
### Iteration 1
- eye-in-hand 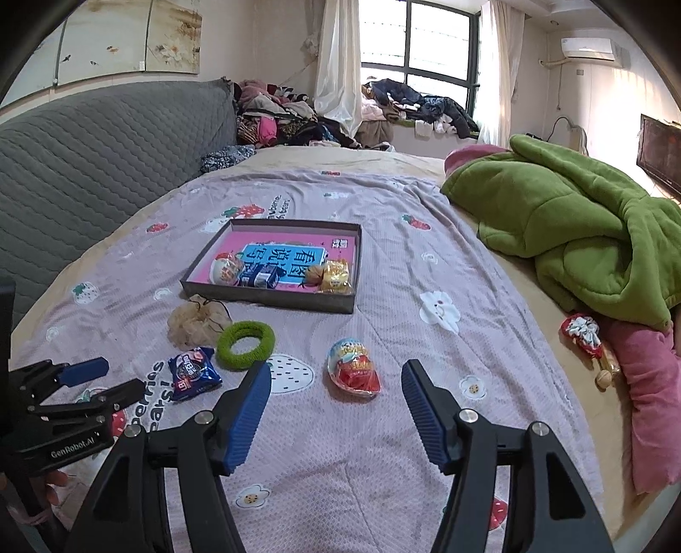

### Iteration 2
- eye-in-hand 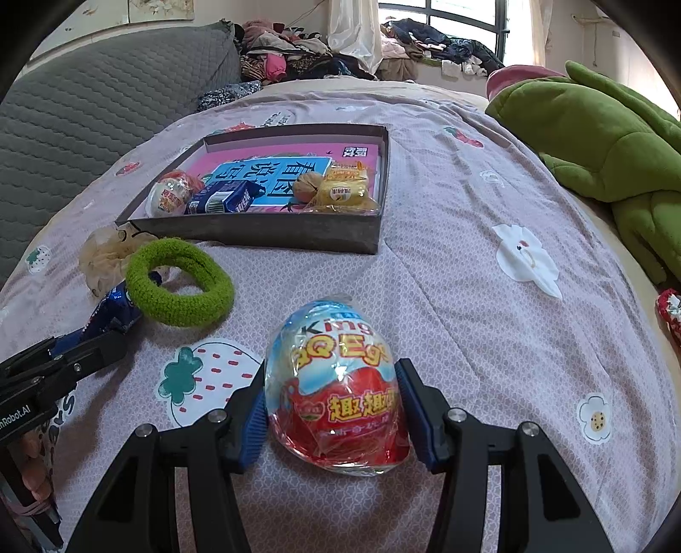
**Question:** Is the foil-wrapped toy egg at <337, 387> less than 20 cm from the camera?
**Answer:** yep

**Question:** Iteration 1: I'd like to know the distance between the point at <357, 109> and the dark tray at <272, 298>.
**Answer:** 243.2 cm

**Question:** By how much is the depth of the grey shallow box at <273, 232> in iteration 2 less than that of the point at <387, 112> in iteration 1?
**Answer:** 197.4 cm

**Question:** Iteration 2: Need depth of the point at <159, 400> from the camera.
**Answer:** 11.6 cm

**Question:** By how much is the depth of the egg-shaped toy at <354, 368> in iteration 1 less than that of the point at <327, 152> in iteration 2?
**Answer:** 4.5 cm

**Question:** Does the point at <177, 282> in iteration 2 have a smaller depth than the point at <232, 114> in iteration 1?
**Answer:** yep

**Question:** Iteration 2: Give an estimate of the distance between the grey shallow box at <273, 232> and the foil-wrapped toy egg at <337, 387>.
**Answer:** 15.4 cm

